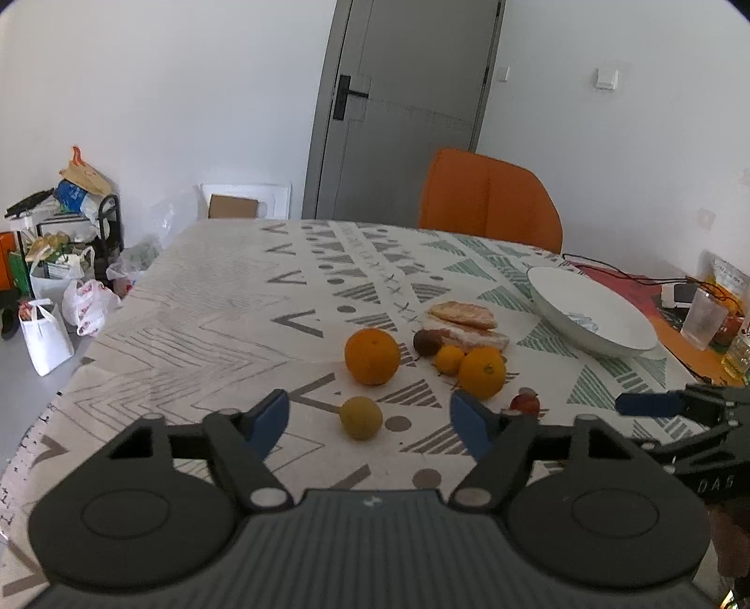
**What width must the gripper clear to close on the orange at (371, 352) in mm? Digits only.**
40

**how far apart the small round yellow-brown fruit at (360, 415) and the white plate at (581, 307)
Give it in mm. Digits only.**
392

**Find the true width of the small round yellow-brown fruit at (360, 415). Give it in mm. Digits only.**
25

